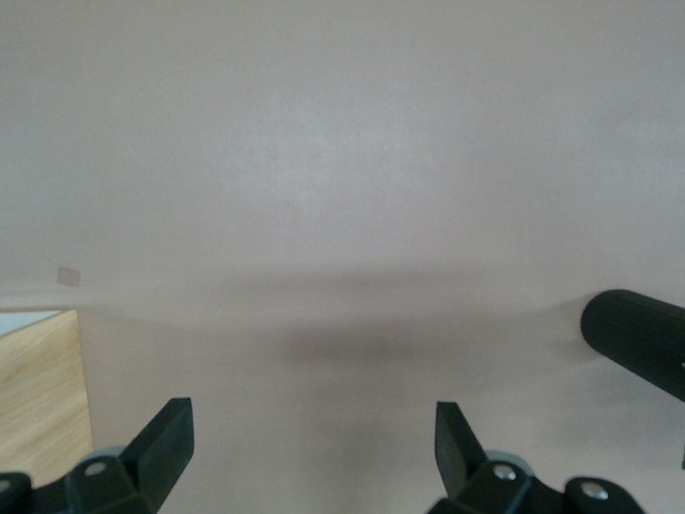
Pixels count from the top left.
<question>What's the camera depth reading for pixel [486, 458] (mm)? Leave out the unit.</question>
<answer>123</answer>
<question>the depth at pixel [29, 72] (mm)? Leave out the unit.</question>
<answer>507</answer>
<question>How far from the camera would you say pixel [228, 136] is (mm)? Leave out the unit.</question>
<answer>521</answer>
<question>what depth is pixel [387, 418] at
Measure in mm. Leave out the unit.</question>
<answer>573</answer>
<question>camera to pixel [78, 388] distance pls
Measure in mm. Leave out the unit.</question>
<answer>548</answer>
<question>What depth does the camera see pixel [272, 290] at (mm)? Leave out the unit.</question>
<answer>547</answer>
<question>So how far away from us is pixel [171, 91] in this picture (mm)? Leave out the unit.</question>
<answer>512</answer>
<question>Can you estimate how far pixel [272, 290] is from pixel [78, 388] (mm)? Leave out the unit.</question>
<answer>291</answer>
